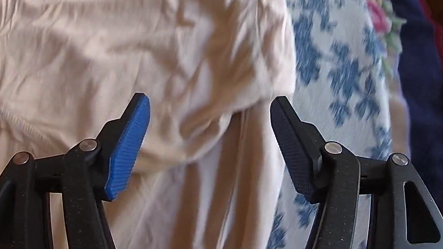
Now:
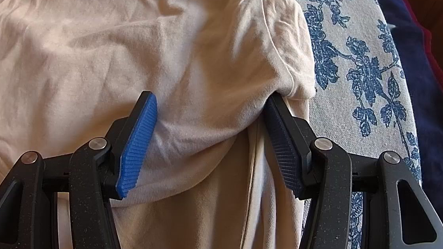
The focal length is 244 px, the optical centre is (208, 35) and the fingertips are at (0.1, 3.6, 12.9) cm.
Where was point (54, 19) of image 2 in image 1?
[91, 30]
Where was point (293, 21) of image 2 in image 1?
[280, 31]
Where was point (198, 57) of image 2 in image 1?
[206, 60]
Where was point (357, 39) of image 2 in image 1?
[342, 43]
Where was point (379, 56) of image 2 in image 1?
[360, 58]
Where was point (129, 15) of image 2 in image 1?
[153, 27]
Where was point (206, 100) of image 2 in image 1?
[209, 95]
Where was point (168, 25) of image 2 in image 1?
[183, 35]
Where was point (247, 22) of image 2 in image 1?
[242, 34]
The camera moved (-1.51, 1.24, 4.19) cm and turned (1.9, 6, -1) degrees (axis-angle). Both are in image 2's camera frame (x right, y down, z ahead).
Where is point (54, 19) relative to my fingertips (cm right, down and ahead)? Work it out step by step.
Match in image 1: (91, 30)
Lens distortion: too large to triangulate
Depth by eye ~ 16.2 cm
Right of the camera ~ -12.0 cm
Down from the camera ~ -1.3 cm
From the fingertips = (right, down, depth) - fingertips = (-12.0, -1.3, 16.2) - (0.1, 3.6, 12.9) = (-12.1, -4.9, 3.3) cm
Between the fingers? no
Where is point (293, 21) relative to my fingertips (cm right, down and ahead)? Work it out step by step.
Match in image 1: (280, 31)
Lens distortion: small
Corrected for the turn = (280, 31) rotated by (-1.9, -6, 1) degrees = (253, 40)
Shift in x = 253 - 293 = -40 px
Pixels from centre = 253 - 208 = 45 px
Depth = (focal length * move right - pixels from centre * move ahead) / shift = (244 * (-1.51) - 45 * 4.19) / (-40) = (-368.44 - 188.55) / (-40) = -556.99 / (-40) = 13.9 cm
Right of the camera ~ 5.0 cm
Down from the camera ~ -0.9 cm
From the fingertips = (right, down, depth) - fingertips = (5.0, -0.9, 13.9) - (0.1, 3.6, 12.9) = (4.9, -4.5, 1.0) cm
Between the fingers? no
